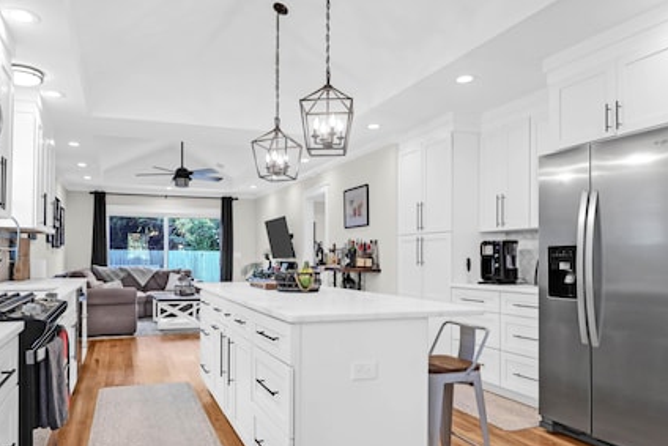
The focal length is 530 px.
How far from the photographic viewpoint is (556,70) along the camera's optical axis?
3662mm

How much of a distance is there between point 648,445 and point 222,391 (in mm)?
2450

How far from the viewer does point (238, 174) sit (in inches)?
378

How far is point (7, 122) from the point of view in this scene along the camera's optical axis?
2940 millimetres

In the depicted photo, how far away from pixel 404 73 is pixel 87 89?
109 inches

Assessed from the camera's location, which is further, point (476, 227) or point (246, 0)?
point (476, 227)

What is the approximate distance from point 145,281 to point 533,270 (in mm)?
7398

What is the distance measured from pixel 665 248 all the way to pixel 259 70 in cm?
362

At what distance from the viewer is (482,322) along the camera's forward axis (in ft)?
14.9

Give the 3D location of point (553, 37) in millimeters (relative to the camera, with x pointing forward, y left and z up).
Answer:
(3371, -1315, 1111)

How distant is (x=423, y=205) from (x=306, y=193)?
11.1 ft

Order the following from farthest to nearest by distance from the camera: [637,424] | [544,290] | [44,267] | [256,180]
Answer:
[256,180] > [44,267] > [544,290] > [637,424]

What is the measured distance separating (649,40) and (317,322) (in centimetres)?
245

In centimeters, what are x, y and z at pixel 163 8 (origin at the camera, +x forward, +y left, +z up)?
(409, 133, 165)

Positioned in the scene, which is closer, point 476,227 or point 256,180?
point 476,227

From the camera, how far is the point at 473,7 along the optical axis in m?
3.58

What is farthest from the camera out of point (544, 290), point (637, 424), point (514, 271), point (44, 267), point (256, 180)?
point (256, 180)

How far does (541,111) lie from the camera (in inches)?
174

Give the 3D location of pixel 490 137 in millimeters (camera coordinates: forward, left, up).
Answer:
(5018, -1425, 768)

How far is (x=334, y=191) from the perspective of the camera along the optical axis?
7.53 meters

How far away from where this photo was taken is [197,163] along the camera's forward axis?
371 inches

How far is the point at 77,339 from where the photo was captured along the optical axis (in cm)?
449

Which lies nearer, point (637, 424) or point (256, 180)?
point (637, 424)
